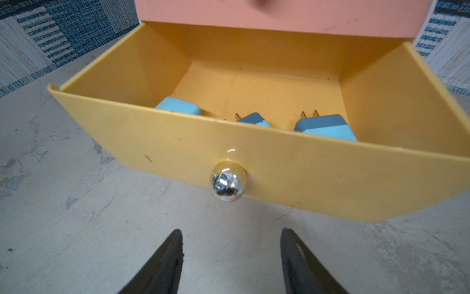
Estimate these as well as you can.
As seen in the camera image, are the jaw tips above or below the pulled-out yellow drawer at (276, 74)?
The jaw tips appear below the pulled-out yellow drawer at (276, 74) in the camera image.
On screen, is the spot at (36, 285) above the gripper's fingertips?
No.
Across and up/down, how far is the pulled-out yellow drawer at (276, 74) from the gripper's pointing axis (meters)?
You'd move 0.052 meters right and 0.071 meters up.
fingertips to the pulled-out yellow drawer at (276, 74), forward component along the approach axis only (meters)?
0.154 meters or so.
